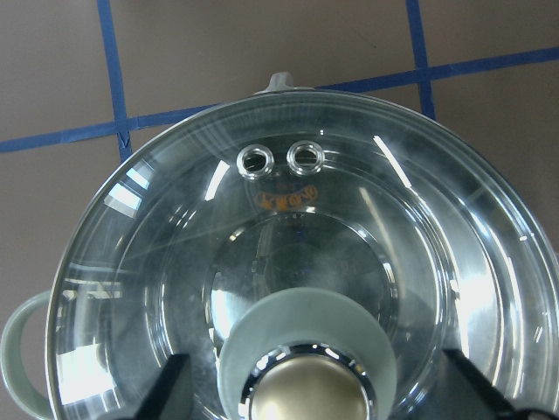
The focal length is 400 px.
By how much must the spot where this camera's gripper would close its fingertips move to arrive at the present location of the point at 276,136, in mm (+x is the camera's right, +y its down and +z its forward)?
(-15, -95, 41)

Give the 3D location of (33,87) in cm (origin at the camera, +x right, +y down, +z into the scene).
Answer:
(-20.3, -9.7, 32.5)

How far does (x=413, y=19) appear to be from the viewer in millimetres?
315

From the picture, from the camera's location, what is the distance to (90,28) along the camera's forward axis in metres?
0.323

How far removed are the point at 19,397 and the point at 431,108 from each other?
12.76 inches

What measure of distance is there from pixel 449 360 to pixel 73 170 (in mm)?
307

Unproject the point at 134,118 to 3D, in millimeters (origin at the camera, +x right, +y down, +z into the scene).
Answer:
(-120, -71, 323)

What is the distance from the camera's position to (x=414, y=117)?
18.2 cm

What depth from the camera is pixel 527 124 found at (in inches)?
12.37

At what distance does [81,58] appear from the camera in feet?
1.062

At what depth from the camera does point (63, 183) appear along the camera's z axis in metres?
0.326

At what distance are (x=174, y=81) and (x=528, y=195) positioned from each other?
29.4cm

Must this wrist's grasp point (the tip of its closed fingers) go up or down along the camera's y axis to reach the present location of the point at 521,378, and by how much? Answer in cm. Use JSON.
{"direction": "down", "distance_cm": 2.2}

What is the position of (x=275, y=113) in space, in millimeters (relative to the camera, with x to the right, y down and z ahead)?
(-4, -44, 190)

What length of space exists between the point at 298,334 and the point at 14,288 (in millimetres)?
299

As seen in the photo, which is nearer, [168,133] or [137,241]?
[168,133]

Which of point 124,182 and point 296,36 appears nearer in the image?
point 124,182

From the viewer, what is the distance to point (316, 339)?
0.133m

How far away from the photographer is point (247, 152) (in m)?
0.206

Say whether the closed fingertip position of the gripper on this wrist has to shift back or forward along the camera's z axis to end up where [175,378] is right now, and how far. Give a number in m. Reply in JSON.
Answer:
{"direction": "back", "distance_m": 0.035}

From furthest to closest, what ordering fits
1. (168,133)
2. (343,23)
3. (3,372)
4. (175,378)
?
(343,23) > (3,372) > (168,133) > (175,378)

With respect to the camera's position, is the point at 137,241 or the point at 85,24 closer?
the point at 137,241

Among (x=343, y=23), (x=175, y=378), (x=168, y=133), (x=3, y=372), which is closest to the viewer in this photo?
(x=175, y=378)

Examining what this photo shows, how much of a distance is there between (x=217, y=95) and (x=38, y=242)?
0.189m

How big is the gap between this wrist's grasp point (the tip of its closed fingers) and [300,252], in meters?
0.096

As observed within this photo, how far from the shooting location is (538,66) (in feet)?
1.027

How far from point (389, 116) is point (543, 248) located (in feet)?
0.291
